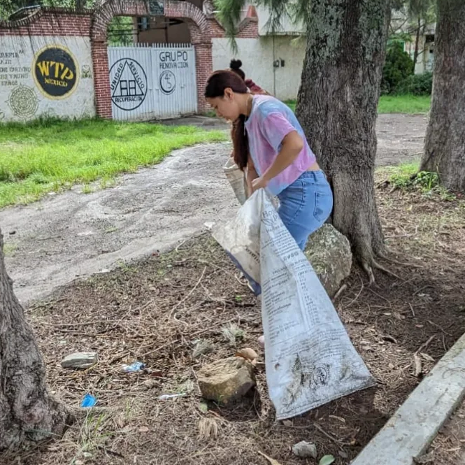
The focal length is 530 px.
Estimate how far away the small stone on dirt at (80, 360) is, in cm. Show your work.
Edge pixels: (60, 361), (96, 361)
Physical size ≈ 17.5 cm
Size in the image = 96 − 60 = 36 px
Depth = focal length × physical size ÷ size in the image = 530 × 17.5 ÷ 36 = 257.6 cm
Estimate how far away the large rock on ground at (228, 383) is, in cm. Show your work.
Edge pixels: (196, 380), (254, 380)
Physical size ≈ 23.9 cm
Size in the image = 254 − 196 = 58 px
Depth = focal length × physical size ÷ size in the image = 530 × 23.9 ÷ 58 = 218.4 cm
